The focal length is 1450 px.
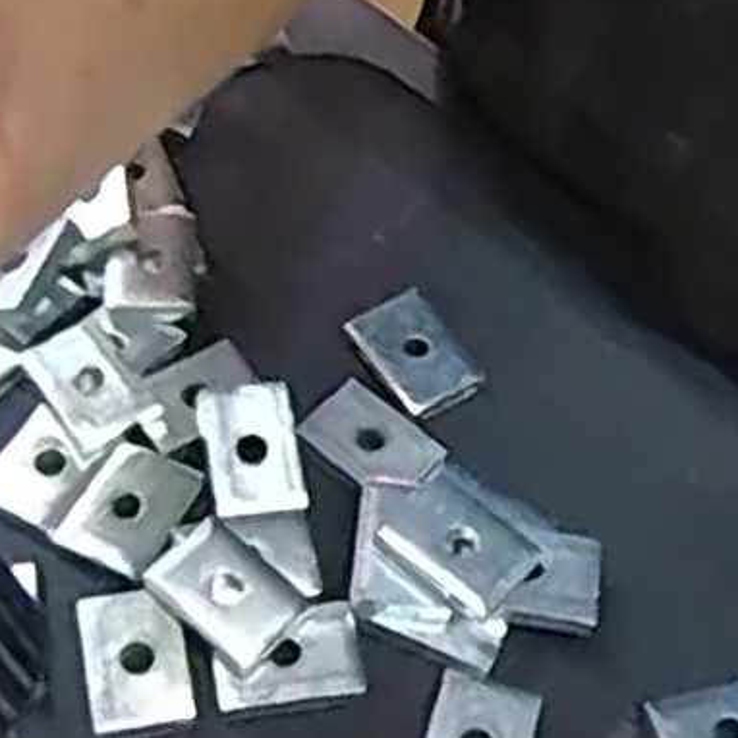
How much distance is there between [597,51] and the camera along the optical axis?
287 mm

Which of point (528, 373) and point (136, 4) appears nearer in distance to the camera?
point (136, 4)

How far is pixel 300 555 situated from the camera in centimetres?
29.2

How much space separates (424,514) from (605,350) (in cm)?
6.8

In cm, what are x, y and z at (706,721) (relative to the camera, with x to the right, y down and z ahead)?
(6.5, 6.8, 27.9)

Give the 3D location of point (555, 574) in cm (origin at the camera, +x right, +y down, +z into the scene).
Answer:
(3.7, 4.1, 28.7)

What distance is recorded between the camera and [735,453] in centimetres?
32.0

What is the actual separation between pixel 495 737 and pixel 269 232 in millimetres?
137

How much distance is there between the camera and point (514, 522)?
0.962 ft

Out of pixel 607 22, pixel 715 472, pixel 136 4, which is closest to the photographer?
pixel 136 4

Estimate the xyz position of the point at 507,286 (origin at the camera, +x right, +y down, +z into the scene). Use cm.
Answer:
(3.3, -1.9, 34.3)

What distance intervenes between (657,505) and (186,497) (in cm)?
10.2

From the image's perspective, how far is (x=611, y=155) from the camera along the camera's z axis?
12.17 inches

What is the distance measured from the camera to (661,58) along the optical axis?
0.901 ft

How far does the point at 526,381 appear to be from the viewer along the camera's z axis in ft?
1.083

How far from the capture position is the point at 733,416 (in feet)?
1.056

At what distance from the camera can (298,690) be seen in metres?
0.275

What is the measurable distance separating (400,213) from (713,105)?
0.327ft

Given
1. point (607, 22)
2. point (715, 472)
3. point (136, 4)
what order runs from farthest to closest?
1. point (715, 472)
2. point (607, 22)
3. point (136, 4)

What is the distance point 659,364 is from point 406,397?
0.191ft

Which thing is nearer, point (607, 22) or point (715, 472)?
point (607, 22)

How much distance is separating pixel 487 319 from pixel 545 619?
3.21 inches
